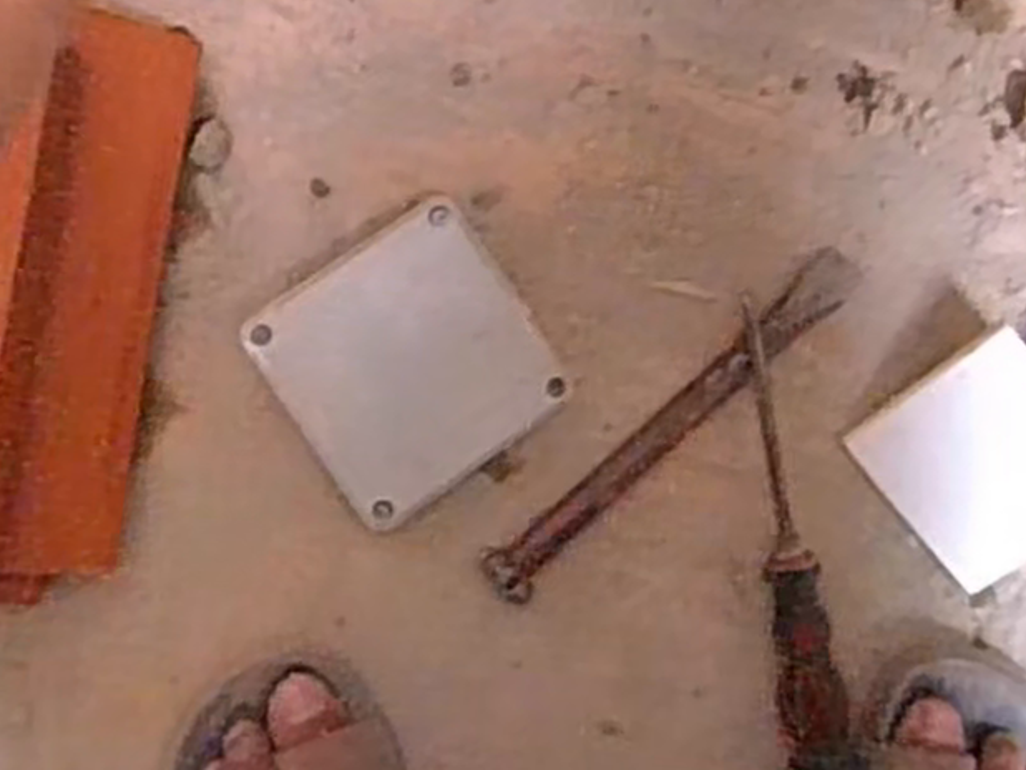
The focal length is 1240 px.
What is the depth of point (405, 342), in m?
0.512
